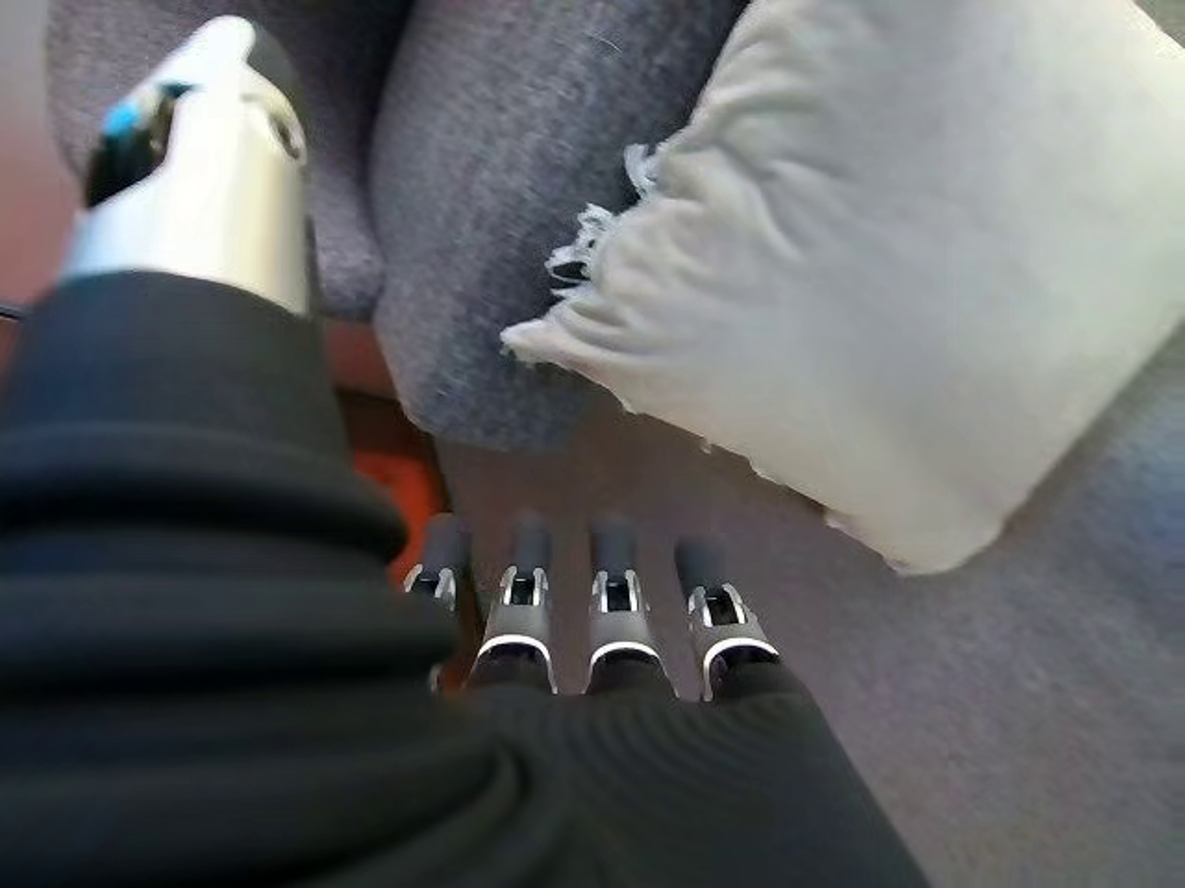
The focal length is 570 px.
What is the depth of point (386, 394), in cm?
135.7
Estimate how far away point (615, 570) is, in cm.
14.5
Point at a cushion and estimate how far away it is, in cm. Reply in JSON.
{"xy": [898, 259], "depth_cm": 34.9}
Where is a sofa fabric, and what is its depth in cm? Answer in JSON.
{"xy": [104, 41], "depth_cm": 63.4}
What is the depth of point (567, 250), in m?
0.437
